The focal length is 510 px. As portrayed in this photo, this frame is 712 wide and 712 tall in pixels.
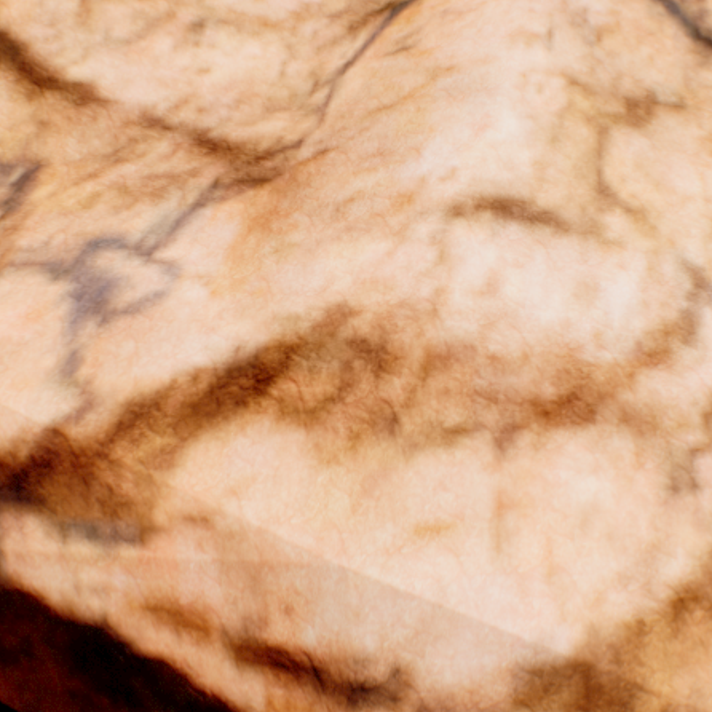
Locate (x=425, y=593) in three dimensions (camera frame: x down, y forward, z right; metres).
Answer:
(0.73, 1.72, 0.23)

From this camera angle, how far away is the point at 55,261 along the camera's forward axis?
7.99ft

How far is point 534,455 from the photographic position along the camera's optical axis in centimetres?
190

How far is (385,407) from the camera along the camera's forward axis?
1887 millimetres

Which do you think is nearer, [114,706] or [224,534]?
[224,534]

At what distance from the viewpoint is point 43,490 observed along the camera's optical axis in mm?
2071

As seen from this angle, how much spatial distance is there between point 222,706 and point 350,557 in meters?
0.88

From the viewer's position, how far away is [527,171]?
2289 mm

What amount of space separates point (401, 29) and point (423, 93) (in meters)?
0.76

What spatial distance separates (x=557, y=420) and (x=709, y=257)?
123cm

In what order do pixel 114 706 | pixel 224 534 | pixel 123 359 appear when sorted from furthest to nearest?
pixel 114 706 → pixel 123 359 → pixel 224 534

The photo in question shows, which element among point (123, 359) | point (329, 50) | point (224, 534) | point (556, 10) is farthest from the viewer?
point (329, 50)

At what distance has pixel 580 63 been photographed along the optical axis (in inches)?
102

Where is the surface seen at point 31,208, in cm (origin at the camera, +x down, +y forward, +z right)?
(-78, 264, -168)

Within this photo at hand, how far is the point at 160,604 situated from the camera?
6.61 ft

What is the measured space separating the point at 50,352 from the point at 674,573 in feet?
8.28

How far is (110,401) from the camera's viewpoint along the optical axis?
2.03 metres

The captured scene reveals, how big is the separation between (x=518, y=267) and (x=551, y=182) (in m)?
0.52

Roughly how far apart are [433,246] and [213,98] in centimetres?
187

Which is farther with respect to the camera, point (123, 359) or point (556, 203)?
point (556, 203)

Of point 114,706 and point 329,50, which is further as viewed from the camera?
point 329,50

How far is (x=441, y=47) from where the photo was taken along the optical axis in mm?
2774

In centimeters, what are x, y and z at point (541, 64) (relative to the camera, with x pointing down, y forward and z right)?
(-156, 252, 100)
